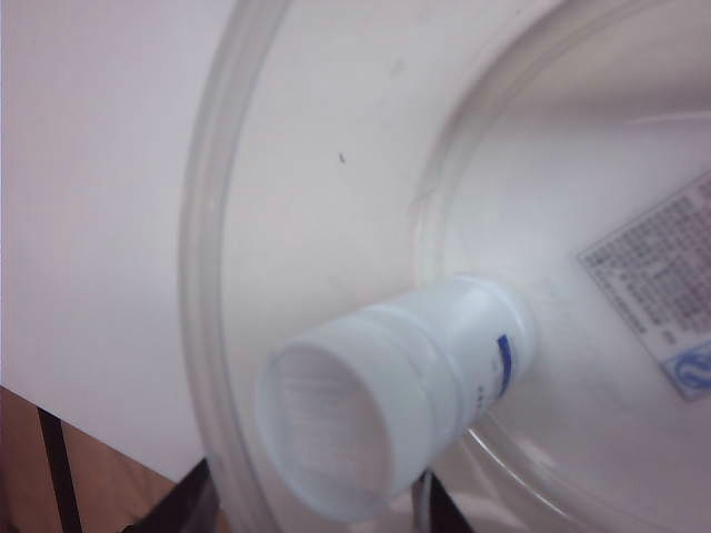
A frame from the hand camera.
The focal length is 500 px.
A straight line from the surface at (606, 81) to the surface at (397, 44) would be 2.0 inches long.
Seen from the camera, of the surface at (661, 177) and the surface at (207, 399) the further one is the surface at (207, 399).
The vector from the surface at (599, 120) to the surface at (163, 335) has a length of 7.2 inches.
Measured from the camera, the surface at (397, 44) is 5.0 inches away.
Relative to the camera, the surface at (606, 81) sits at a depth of 4.1 inches.
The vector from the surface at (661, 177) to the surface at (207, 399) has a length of 7.0 inches.
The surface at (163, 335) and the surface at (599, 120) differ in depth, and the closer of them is the surface at (599, 120).
